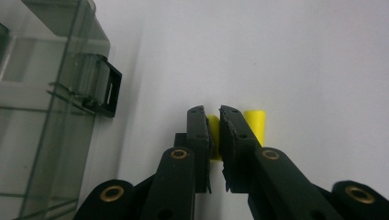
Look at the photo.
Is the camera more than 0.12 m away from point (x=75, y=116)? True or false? false
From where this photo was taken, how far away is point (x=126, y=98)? around 0.124 m
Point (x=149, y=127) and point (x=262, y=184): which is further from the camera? point (x=149, y=127)
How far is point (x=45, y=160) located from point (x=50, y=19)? around 0.081 m
